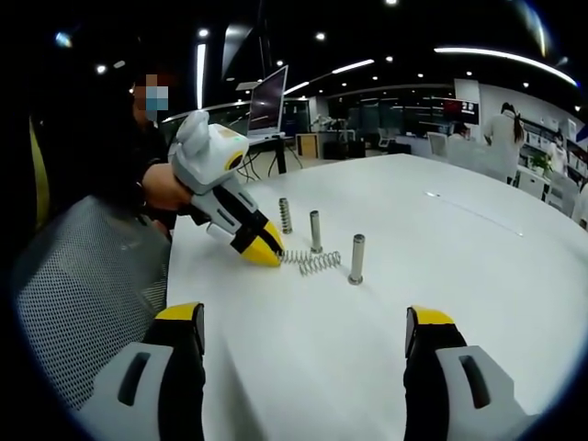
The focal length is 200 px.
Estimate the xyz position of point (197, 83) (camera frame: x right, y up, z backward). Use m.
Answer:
(-2.326, 3.148, -3.016)

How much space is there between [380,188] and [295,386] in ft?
1.560

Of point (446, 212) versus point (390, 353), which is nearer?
point (390, 353)

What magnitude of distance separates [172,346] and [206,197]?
16.0 centimetres

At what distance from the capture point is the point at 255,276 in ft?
0.759

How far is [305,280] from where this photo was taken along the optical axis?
21.8 centimetres

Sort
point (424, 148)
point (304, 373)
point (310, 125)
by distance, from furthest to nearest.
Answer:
point (310, 125) > point (424, 148) > point (304, 373)

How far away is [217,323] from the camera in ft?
0.550

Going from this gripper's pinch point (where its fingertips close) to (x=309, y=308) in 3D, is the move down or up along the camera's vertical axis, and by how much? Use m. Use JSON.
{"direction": "down", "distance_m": 0.022}

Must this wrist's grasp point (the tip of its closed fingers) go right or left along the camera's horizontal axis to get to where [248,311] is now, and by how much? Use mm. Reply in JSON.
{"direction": "left", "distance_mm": 59}

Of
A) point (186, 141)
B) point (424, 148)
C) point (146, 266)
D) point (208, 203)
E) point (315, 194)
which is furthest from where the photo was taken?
point (424, 148)

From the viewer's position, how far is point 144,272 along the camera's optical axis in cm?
21.9

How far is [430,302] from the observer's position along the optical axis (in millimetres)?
159

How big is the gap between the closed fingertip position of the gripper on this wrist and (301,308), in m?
0.061

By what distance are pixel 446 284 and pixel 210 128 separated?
314 millimetres

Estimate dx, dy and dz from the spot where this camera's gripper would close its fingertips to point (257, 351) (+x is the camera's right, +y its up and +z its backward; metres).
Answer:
(-0.042, -0.049, -0.015)

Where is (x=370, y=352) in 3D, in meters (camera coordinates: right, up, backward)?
(0.057, -0.106, -0.129)

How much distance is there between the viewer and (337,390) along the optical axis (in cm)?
10.4

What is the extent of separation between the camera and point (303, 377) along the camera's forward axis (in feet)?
0.384

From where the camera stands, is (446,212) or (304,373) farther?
(446,212)

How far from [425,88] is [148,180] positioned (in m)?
5.642

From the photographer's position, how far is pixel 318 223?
0.246m

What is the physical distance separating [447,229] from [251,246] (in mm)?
320

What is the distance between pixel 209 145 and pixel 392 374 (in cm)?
26.0

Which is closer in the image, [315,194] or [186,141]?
[186,141]

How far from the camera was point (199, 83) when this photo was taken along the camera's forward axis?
3084mm

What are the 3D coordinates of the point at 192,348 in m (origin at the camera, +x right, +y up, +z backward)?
(-0.067, -0.076, -0.087)
